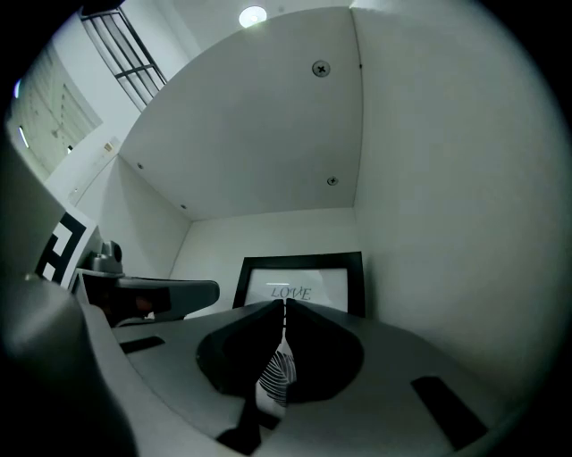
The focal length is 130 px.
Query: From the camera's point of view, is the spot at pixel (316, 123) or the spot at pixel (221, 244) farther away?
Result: The spot at pixel (221, 244)
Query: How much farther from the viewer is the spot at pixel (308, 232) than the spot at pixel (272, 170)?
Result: 4.1 cm
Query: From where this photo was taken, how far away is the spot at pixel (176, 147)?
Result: 13.4 cm
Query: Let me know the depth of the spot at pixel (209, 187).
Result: 20.1 cm
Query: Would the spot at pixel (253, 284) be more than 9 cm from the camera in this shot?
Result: Yes
